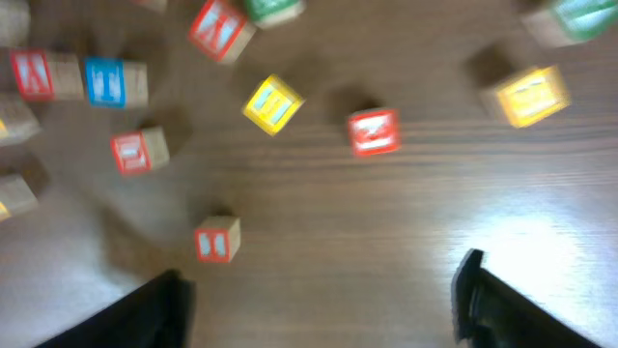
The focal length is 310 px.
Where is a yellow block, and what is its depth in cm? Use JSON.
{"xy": [533, 97], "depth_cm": 21.2}
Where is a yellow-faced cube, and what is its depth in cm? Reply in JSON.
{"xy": [275, 101], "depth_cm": 23.1}
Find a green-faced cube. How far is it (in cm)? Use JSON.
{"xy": [570, 22], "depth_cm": 19.8}
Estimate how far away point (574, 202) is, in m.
0.259
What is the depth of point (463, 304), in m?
0.090
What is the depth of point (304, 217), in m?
0.289
